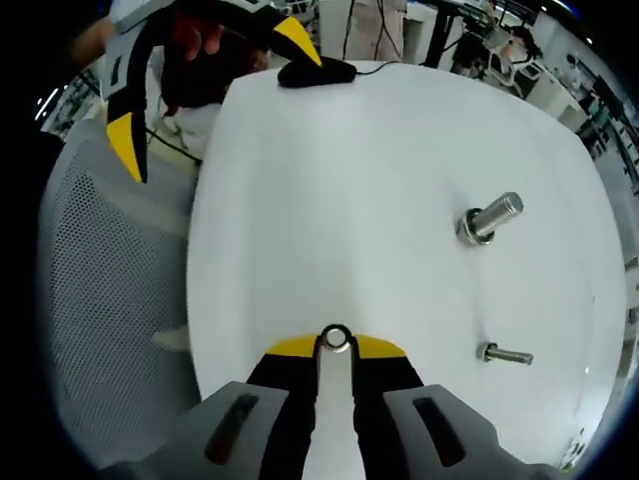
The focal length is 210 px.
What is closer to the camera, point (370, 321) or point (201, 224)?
point (370, 321)

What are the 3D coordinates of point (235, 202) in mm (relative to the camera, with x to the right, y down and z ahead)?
(-87, -40, 184)

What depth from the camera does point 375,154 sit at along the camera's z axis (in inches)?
7.63

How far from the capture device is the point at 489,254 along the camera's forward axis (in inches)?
6.30

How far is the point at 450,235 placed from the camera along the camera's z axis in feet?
0.549

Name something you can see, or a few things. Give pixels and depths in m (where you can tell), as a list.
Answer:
- black mouse [315, 73]: 0.217 m
- thinner small bolt [504, 354]
- large upright bolt [489, 216]: 0.123 m
- metal washer [336, 339]: 0.122 m

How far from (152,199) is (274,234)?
137 mm

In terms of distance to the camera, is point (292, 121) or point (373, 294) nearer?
point (373, 294)

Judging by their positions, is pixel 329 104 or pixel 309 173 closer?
pixel 309 173

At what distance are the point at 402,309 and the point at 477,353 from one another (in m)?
0.090

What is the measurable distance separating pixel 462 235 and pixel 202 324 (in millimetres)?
240

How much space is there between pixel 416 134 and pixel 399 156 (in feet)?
0.153

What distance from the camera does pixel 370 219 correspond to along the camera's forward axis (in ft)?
0.571

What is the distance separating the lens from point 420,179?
18.4cm

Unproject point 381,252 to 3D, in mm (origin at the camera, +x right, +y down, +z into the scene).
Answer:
(43, 6, 165)

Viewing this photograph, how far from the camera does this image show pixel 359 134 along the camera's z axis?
0.202m

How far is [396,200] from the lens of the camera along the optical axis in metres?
0.178

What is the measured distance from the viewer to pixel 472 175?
18.6 cm
